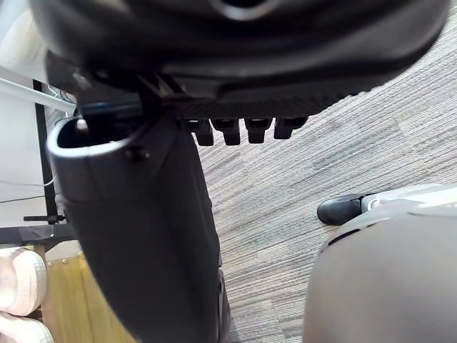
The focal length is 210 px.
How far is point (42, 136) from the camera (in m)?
1.252
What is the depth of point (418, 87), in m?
0.490
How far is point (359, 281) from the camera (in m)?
0.117
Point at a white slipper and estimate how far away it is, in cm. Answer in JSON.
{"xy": [23, 268], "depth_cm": 27.8}
